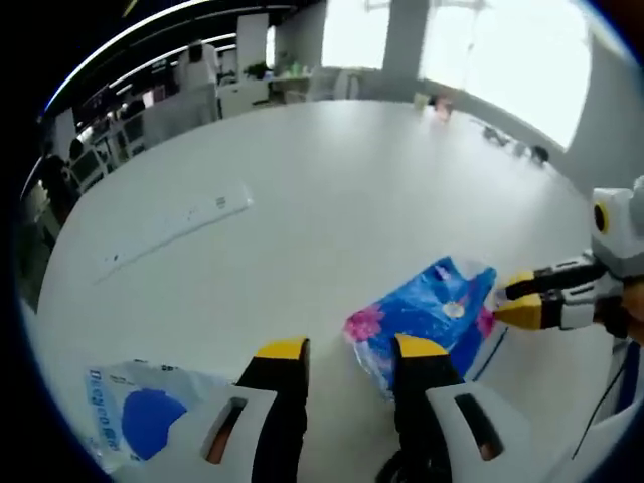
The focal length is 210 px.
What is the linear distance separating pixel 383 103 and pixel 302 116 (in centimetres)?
47.9

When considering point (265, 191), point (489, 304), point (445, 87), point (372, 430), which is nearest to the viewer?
point (372, 430)

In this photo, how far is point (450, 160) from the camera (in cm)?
40.4

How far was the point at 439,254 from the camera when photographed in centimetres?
22.1

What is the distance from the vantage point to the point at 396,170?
0.338m

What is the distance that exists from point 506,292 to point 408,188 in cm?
20.2

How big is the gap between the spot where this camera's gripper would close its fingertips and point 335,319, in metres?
0.044

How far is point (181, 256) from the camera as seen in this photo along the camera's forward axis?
193mm

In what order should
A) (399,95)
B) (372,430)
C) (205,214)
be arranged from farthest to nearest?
(399,95) > (205,214) > (372,430)

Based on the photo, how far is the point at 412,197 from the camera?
0.287m

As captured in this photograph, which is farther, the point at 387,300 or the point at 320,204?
the point at 320,204

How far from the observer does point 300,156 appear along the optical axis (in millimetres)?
351

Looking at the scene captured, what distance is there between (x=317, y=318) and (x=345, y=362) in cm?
4.3

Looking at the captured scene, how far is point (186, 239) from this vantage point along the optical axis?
0.210 m

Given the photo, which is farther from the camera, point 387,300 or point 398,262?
point 398,262

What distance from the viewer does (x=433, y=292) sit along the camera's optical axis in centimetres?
16.9

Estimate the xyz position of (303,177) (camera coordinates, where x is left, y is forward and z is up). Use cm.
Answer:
(5.9, 30.2, 10.5)

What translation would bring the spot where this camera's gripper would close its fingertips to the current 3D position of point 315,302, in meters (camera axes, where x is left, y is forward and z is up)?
(0.021, 0.052, 0.004)

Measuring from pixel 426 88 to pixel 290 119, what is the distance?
2.102 meters

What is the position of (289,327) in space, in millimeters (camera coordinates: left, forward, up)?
(43, 160, -64)

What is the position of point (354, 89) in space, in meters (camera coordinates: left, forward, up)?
(-0.139, 2.047, 1.907)

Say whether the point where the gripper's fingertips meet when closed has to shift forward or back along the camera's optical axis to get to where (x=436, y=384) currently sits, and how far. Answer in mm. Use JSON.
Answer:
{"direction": "back", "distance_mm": 60}

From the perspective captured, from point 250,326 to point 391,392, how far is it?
0.393 ft

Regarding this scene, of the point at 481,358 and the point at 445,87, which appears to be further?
the point at 445,87

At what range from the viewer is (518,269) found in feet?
0.700

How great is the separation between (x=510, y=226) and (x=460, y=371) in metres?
0.266

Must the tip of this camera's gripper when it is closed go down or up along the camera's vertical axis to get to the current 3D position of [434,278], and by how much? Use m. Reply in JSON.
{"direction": "up", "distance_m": 0.023}
